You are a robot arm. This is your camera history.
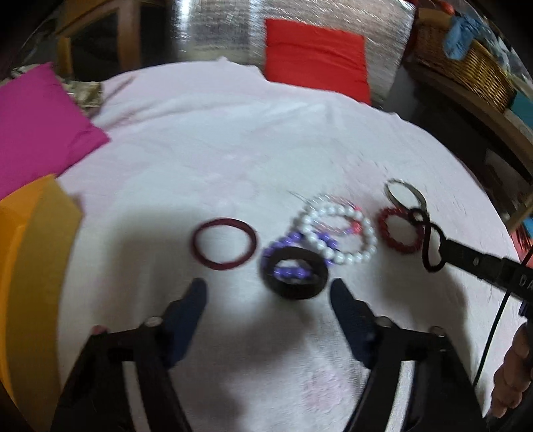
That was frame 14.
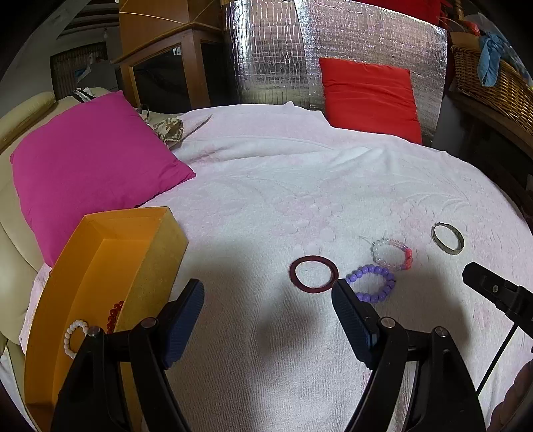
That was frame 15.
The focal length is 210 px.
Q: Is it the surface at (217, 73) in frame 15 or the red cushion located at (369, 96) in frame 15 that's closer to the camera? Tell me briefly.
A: Closer: the red cushion located at (369, 96) in frame 15
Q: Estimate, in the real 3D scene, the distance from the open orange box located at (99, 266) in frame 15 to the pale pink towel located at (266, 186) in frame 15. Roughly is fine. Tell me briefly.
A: Looks like 12 inches.
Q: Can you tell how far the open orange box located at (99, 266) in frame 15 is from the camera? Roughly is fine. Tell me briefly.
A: 9 inches, roughly.
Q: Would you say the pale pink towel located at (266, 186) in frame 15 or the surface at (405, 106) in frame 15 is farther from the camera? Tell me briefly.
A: the surface at (405, 106) in frame 15
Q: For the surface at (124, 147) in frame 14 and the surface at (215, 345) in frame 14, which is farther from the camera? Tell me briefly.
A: The surface at (124, 147) in frame 14 is the farther one.
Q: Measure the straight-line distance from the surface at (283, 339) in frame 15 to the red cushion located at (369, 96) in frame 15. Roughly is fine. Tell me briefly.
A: Best guess: 32 inches.
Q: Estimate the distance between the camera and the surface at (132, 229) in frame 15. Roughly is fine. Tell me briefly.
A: Approximately 10 inches.
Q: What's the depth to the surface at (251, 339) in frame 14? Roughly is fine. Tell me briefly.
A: Roughly 5 inches.
